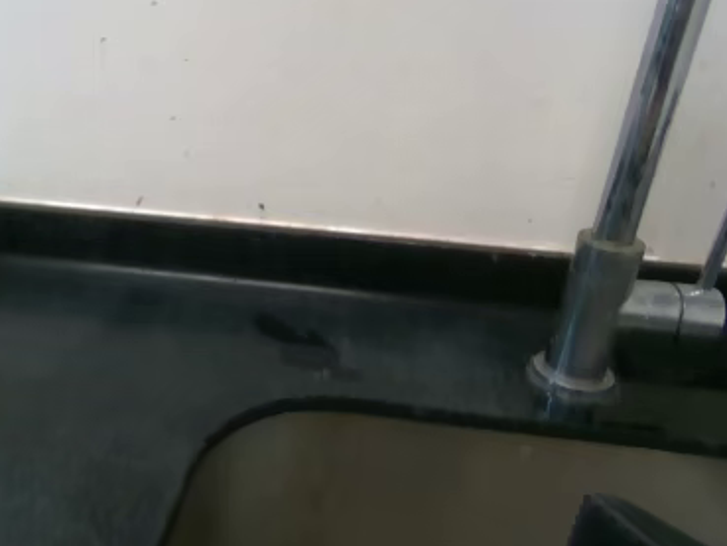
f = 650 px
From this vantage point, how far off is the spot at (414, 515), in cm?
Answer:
33.2 cm
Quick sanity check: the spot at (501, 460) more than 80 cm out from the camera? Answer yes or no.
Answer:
No
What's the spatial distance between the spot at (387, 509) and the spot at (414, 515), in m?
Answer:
0.014 m
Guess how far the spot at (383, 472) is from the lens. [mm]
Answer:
356 mm
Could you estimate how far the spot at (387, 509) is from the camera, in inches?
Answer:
13.1 in
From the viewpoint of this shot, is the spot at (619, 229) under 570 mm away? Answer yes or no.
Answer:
Yes
